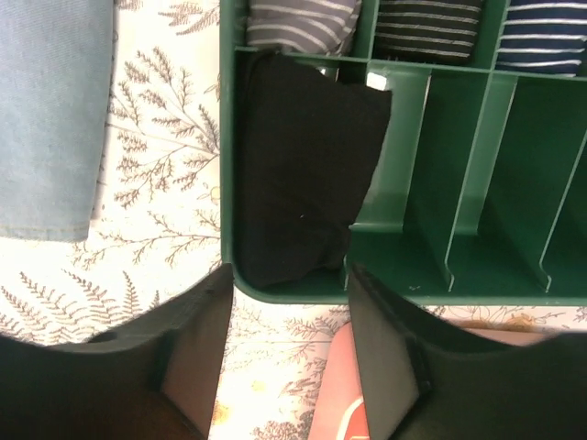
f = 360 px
the black fabric at 310,135 len - 100 millimetres.
lens-to-black fabric at 310,135 distance - 149 millimetres.
estimated depth of the floral cloth - 257 millimetres.
the black fabric at 310,135 width across - 59 millimetres.
the green tray distance to camera - 268 millimetres.
